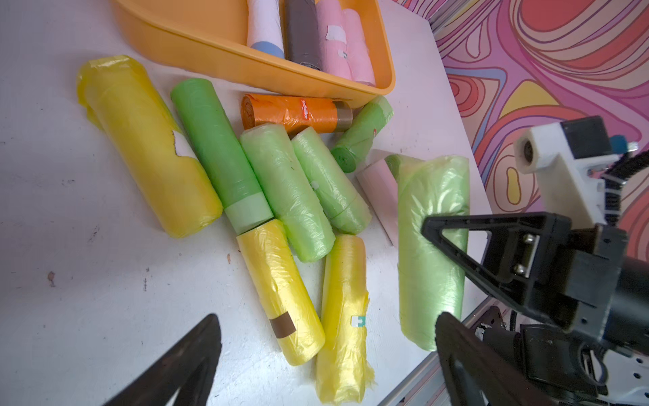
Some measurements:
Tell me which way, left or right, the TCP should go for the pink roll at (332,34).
Right
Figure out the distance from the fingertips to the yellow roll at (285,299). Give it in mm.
About 131 mm
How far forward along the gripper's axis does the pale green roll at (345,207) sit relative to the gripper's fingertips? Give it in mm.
About 181 mm
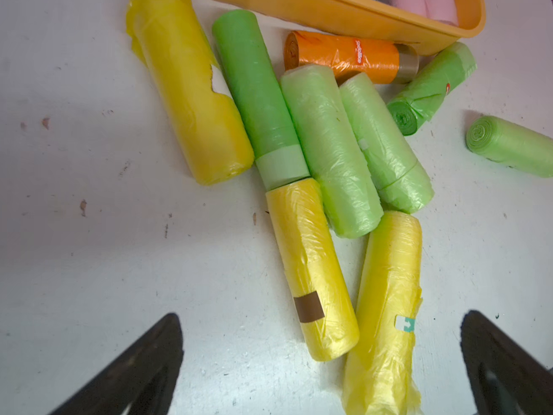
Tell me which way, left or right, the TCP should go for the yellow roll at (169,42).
Left
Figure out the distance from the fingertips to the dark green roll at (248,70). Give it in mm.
About 200 mm
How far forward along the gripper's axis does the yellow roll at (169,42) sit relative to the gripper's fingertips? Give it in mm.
About 162 mm
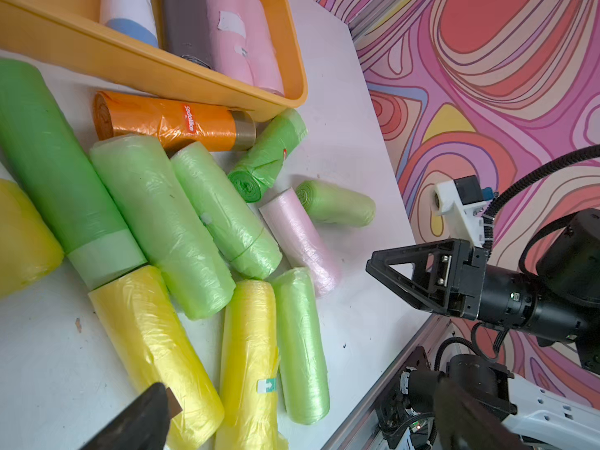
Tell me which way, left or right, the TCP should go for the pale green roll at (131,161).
Left
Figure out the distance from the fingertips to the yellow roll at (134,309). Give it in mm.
About 148 mm
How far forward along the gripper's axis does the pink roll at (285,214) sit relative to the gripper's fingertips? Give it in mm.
About 239 mm
